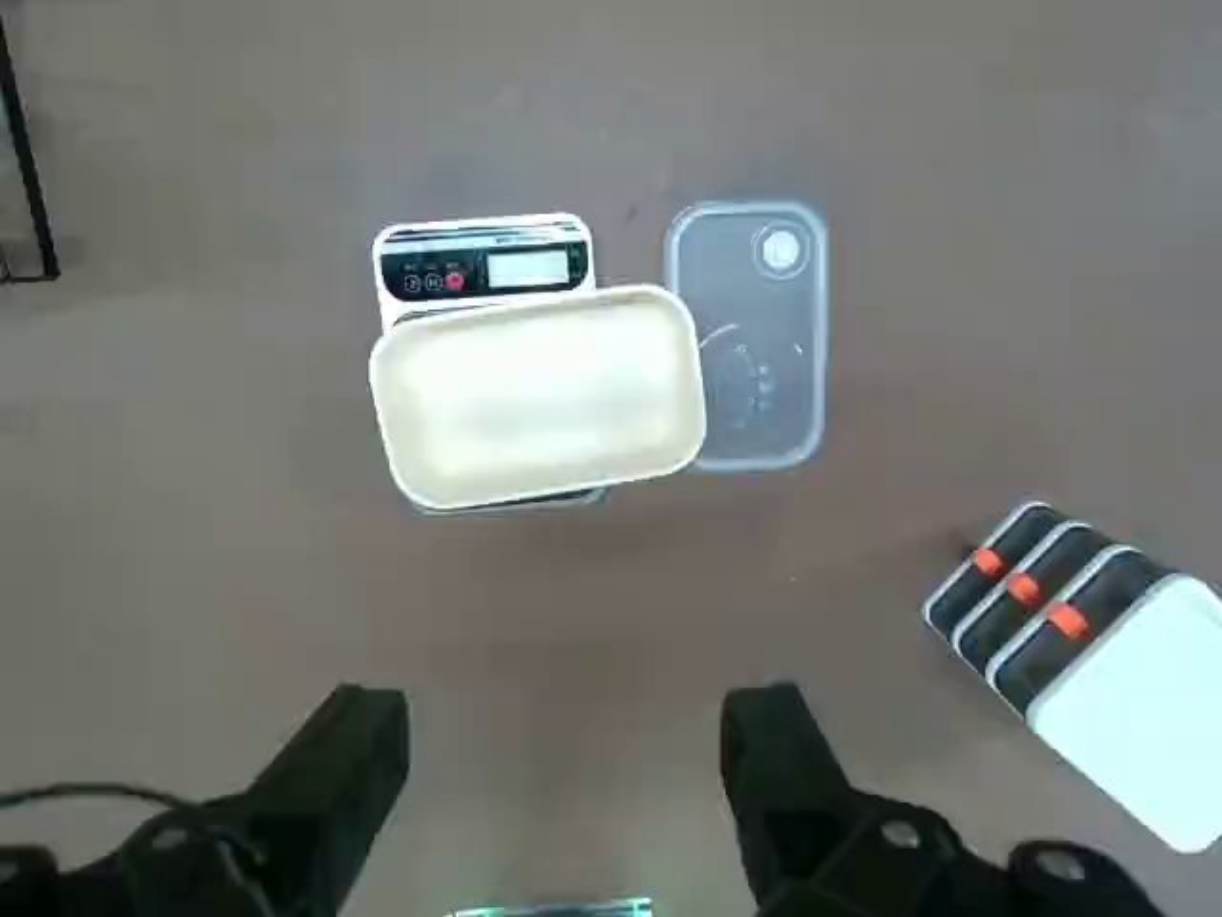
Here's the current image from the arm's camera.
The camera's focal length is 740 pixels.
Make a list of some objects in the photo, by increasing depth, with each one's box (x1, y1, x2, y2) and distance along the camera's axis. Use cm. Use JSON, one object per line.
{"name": "cream plastic tray", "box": [370, 285, 706, 510], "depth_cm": 49.9}
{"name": "white digital kitchen scale", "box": [372, 212, 596, 332], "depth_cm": 49.9}
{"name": "clear plastic lid", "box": [666, 201, 827, 472], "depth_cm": 52.7}

